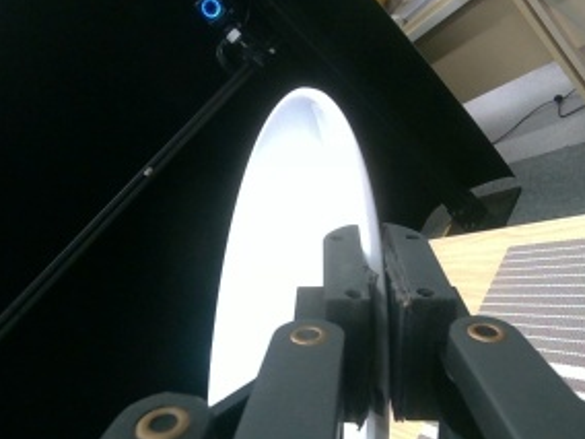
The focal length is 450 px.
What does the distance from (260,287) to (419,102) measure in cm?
143.4

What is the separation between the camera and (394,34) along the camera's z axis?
1.420m

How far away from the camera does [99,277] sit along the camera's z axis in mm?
1222

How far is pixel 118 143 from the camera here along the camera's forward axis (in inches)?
51.41

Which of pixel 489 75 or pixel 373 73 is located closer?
pixel 373 73

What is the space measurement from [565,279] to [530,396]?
0.459 meters

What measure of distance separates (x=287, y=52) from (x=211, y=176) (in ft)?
1.699

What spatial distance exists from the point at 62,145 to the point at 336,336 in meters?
1.342

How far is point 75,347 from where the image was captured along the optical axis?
1.173 meters

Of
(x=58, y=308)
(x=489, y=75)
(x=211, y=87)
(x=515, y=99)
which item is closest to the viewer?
(x=58, y=308)

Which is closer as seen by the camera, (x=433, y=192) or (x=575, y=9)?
(x=575, y=9)

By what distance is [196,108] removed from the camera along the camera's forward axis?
1424 mm

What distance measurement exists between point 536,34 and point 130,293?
1.519 m

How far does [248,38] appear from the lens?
4.844 feet

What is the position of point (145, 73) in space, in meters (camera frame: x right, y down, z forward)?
(-0.430, -0.431, 1.365)

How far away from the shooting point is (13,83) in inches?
47.82

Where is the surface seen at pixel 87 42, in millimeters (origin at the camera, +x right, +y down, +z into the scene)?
(-568, -494, 1304)

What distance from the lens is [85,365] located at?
1178 mm

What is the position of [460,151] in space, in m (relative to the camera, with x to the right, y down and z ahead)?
(0.611, -0.247, 1.585)

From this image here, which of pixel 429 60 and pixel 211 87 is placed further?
pixel 429 60

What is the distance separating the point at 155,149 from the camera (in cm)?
134.9

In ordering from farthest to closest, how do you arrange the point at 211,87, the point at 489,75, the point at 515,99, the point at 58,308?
the point at 515,99, the point at 489,75, the point at 211,87, the point at 58,308

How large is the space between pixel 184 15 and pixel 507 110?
1661 millimetres
